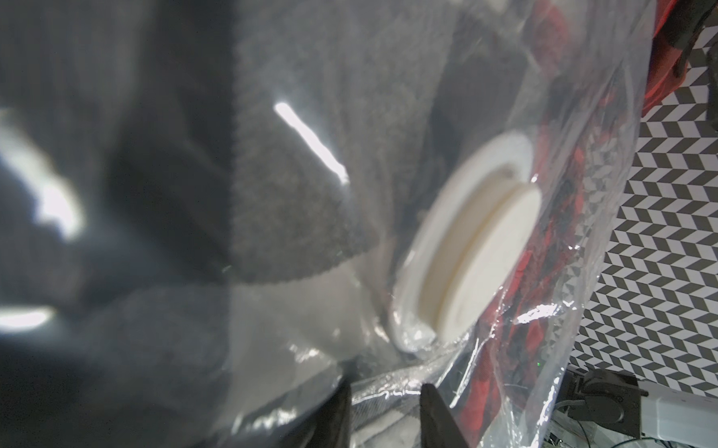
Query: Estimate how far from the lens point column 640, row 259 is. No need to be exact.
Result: 550 mm.
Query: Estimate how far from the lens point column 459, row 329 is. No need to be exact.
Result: 102 mm.
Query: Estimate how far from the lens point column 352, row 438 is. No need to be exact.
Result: 93 mm.
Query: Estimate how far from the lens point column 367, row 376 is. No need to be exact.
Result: 99 mm.
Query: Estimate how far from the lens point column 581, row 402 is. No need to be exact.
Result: 378 mm.
